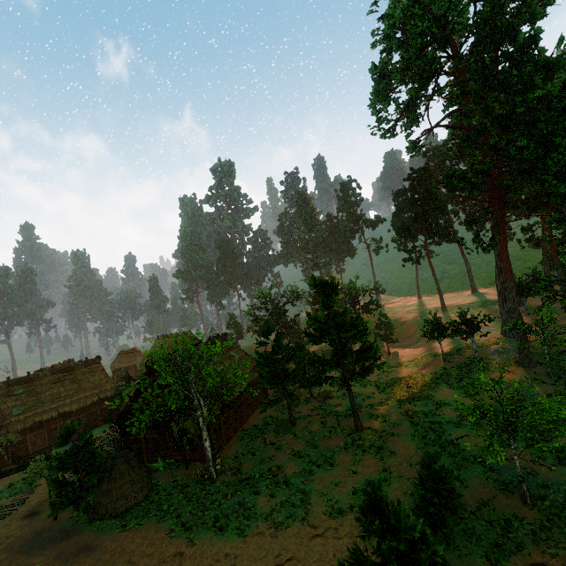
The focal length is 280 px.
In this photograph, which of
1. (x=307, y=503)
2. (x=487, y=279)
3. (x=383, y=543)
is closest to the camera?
(x=383, y=543)

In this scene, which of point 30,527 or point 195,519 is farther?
point 30,527

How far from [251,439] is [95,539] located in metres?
11.0

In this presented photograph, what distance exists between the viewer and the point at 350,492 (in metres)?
15.1

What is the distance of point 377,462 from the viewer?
16.7 m

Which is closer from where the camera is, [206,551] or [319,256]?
[206,551]

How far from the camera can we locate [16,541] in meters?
16.8

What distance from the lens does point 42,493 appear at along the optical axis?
21938 millimetres

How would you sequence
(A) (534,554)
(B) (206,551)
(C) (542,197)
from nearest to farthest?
(A) (534,554)
(B) (206,551)
(C) (542,197)

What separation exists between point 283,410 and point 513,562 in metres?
20.1

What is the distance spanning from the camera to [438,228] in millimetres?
47312

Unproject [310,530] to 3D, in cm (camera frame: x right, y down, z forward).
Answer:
(133, 1182, 1353)

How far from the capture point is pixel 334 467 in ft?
56.7

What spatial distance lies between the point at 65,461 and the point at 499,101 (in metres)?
40.1

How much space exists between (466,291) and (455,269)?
13.9 meters

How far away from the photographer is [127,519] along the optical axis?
1703 cm

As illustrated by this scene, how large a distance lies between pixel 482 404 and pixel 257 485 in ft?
44.2

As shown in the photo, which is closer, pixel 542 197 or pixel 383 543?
pixel 383 543

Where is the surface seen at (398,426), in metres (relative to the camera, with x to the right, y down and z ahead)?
(7.92, 9.86, 19.42)

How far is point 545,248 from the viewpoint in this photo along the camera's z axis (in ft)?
145

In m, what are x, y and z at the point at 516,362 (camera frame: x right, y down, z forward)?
(21.18, 7.17, 25.62)

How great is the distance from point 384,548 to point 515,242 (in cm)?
9052

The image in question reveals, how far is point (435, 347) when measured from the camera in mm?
37281
